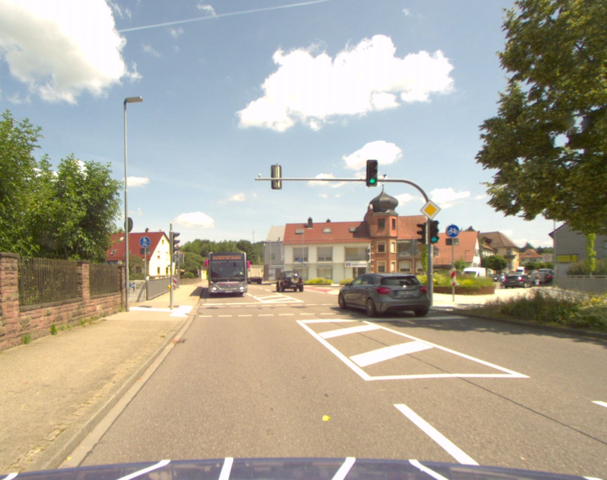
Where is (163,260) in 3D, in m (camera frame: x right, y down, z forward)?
(-24.57, 3.50, 58.90)

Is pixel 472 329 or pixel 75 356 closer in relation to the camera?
pixel 75 356

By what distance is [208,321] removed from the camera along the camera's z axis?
12.0 m

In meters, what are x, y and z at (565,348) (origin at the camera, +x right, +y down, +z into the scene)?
(5.22, 2.29, 8.48)

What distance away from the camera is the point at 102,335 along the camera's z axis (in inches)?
319

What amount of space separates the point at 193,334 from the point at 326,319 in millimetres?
4741

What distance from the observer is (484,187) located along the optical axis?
50.4 ft

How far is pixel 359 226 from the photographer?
57.5 meters

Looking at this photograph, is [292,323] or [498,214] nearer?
[292,323]

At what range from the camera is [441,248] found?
75.4 metres

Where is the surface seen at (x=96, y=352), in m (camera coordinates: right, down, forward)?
(-4.24, 2.29, 6.48)

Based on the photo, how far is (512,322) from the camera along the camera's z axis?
11203mm

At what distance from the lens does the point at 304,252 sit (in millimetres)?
54393

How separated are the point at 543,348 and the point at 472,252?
70.0 metres

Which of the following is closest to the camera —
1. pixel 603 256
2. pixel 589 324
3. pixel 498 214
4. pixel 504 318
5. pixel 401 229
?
pixel 589 324

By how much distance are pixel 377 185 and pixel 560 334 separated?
7740 mm

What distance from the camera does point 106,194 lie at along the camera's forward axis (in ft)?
34.0

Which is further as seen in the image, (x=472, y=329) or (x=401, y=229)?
(x=401, y=229)

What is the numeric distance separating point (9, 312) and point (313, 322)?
8223 mm

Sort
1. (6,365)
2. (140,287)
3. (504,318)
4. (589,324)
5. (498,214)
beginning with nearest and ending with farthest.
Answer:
(6,365), (589,324), (504,318), (498,214), (140,287)

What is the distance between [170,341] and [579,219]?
10.1 meters

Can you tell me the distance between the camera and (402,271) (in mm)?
54973

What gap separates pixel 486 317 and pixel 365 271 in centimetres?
4351
